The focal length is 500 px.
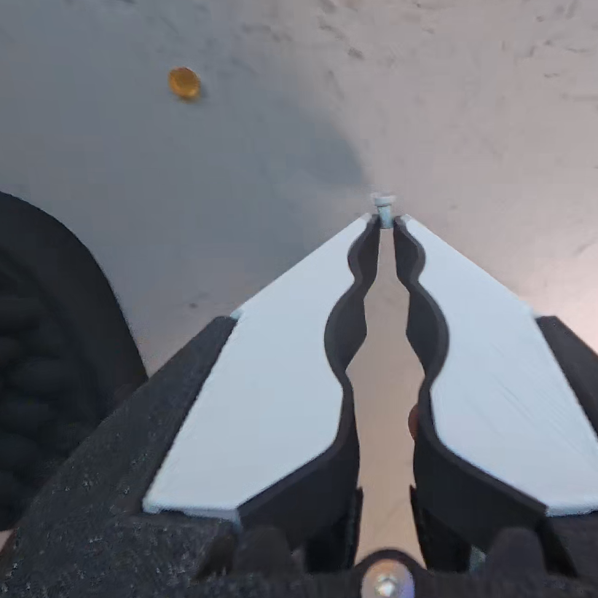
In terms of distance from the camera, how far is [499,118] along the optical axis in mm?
144

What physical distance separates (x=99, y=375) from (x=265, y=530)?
12.9cm

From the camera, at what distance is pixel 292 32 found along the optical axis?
143 millimetres

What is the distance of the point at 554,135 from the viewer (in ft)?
0.472

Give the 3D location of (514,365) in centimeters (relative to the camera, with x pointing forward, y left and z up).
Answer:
(8.0, -3.7, -1.1)

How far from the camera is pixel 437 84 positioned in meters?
0.143

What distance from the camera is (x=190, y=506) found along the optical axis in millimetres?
69

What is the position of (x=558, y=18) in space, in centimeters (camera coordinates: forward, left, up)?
(13.0, -7.8, 8.4)

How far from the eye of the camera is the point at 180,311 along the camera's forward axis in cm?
18.5

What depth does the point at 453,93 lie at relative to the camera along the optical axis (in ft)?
0.470

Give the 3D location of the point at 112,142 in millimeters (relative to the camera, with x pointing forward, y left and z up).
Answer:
(163, 54, 49)

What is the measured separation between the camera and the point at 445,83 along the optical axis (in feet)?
0.467

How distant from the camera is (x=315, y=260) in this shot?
0.370 ft
